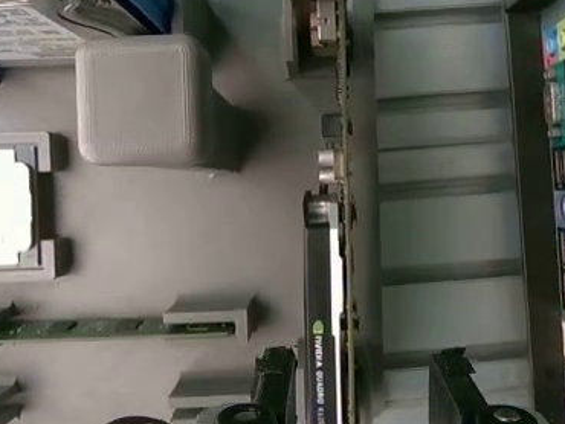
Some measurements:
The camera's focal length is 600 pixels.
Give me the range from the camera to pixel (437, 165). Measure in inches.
Maybe 10.9 in.

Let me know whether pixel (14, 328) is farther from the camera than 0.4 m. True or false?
False

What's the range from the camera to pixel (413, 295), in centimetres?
Looks like 28.0 cm.

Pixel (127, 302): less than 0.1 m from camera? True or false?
False

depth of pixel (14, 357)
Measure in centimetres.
About 28.8 cm from the camera.

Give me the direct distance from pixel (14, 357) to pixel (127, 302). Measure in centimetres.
Best guess: 5.8 cm.

